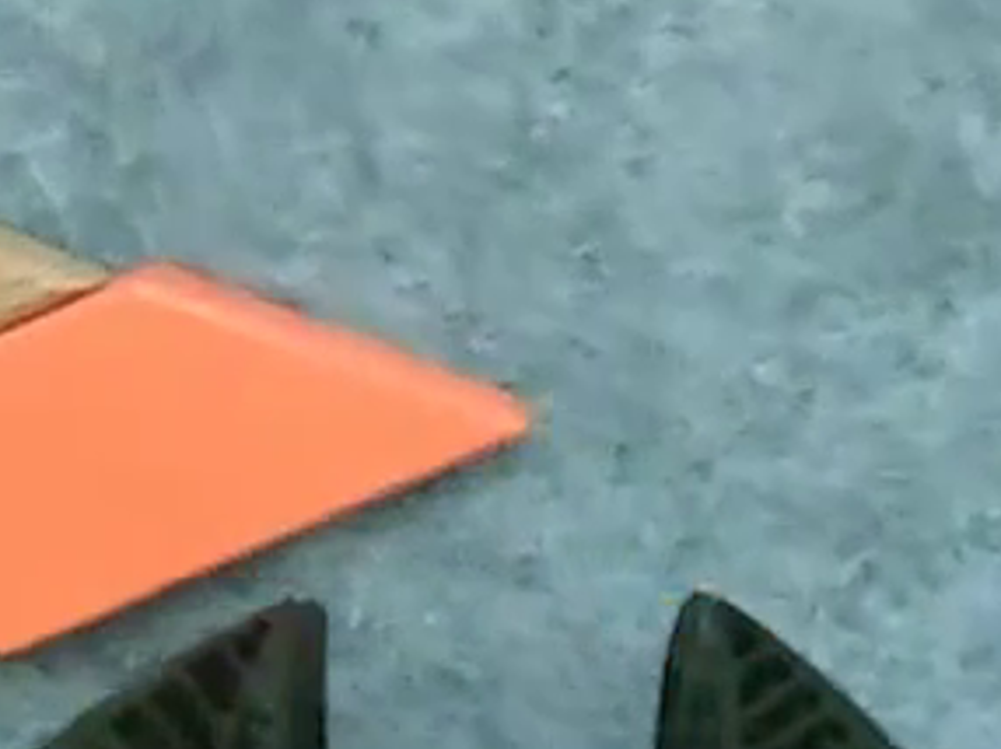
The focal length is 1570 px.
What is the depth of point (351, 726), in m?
0.14
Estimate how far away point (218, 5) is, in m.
0.13
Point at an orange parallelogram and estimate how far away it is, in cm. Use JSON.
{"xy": [162, 425], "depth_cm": 12.8}
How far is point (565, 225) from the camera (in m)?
0.14
